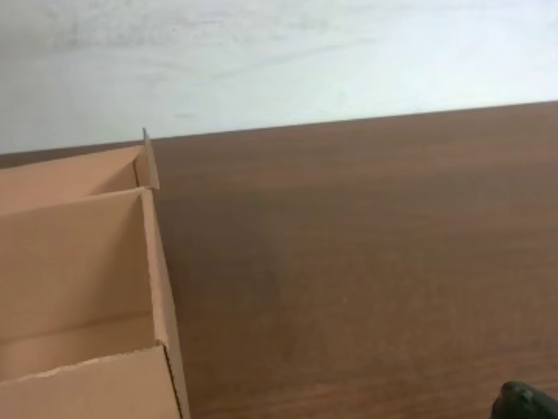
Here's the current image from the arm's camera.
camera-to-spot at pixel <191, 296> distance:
0.374 m
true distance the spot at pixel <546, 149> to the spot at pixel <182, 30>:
0.412 m
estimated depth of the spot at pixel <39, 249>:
0.311 m
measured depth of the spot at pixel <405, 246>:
0.416 m
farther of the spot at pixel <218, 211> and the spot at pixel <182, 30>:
the spot at pixel <182, 30>
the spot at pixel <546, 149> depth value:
0.549 m
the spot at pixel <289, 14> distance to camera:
0.571 m
